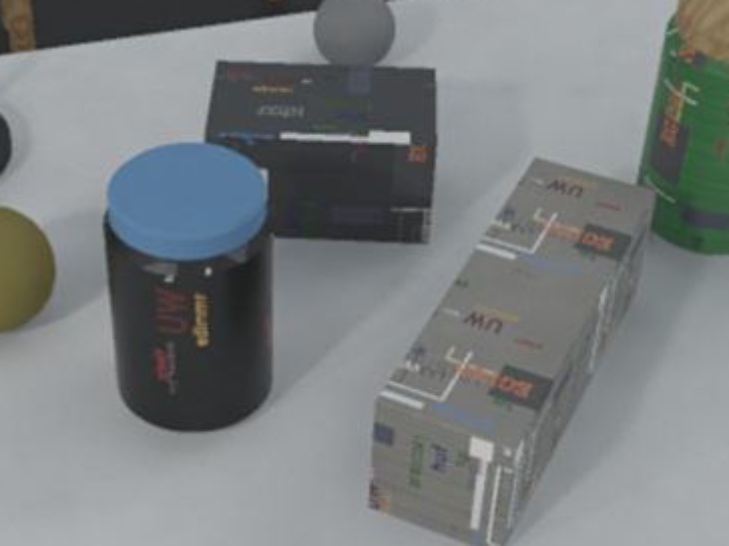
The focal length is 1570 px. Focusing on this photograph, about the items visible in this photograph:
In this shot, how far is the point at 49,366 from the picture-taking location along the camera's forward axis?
0.802 metres

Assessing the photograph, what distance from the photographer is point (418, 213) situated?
2.872 feet

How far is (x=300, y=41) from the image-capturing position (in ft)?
3.445

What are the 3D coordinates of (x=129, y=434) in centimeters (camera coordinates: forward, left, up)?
(76.8, 11.6, -8.0)

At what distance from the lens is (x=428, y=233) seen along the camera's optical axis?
0.884 m

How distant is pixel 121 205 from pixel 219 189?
0.149 ft

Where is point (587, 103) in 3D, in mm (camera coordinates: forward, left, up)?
(1004, -140, 106)

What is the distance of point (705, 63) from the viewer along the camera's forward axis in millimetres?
821

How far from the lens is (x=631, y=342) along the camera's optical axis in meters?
0.834

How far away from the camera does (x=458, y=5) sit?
1092 mm

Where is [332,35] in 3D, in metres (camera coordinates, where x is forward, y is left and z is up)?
(0.992, 0.020, 0.149)

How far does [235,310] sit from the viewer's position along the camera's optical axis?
72.1 centimetres

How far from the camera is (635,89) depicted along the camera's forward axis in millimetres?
1019

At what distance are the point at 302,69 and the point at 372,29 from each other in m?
0.109
